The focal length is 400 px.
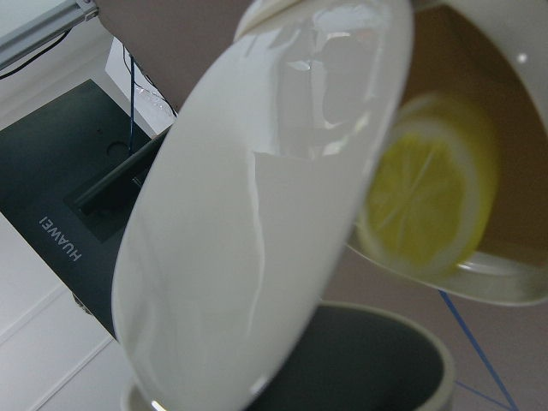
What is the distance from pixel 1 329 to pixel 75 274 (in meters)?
1.947

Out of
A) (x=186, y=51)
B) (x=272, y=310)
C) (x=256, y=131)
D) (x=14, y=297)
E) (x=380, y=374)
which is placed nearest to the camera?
(x=272, y=310)

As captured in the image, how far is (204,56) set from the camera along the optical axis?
48.4 centimetres

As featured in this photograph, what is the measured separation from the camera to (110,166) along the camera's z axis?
82.6cm

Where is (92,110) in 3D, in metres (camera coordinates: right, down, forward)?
(-0.400, -0.204, 0.865)

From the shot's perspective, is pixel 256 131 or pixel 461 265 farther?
pixel 461 265

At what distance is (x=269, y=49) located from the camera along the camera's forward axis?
0.114 meters

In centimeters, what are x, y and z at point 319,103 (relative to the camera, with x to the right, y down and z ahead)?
(1.0, -2.2, 8.8)

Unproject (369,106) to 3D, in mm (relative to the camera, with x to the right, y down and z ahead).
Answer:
(18, -19, 77)

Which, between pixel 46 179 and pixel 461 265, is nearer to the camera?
pixel 461 265

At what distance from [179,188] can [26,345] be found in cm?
268.0

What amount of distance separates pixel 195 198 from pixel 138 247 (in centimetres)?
3.0

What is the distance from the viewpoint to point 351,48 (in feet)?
0.287

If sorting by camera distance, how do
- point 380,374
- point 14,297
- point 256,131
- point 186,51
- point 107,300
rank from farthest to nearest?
point 14,297, point 107,300, point 186,51, point 380,374, point 256,131

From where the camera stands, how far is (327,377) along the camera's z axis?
14.9 centimetres

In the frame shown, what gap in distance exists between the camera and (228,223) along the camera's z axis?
0.318 ft

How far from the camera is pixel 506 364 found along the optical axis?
1.530 ft

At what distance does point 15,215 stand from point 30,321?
6.164ft

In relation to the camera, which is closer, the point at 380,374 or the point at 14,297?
the point at 380,374

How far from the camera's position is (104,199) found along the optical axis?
741mm

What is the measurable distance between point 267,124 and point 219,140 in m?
0.022

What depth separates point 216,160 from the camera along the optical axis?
11.3cm

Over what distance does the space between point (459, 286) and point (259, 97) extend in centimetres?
11.0
